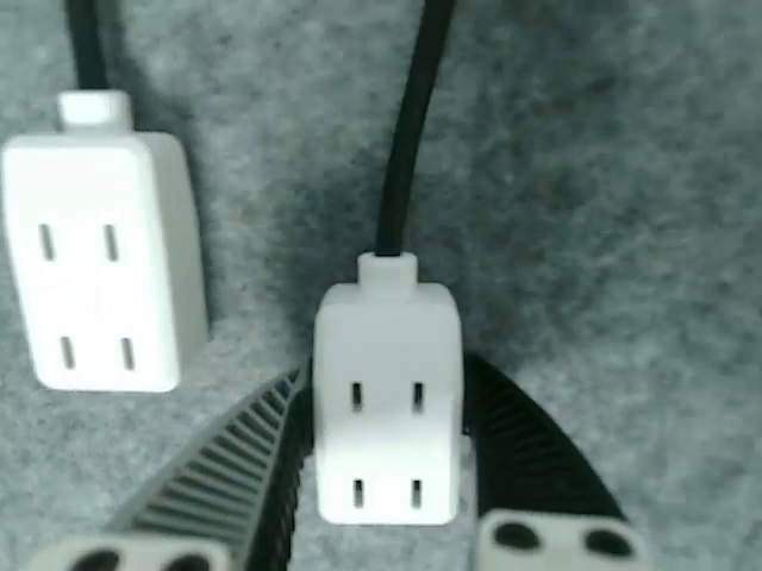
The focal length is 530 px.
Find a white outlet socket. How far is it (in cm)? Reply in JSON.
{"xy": [387, 358], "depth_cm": 10.2}
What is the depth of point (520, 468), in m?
0.089
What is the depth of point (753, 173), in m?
0.109
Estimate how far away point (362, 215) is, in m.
0.118
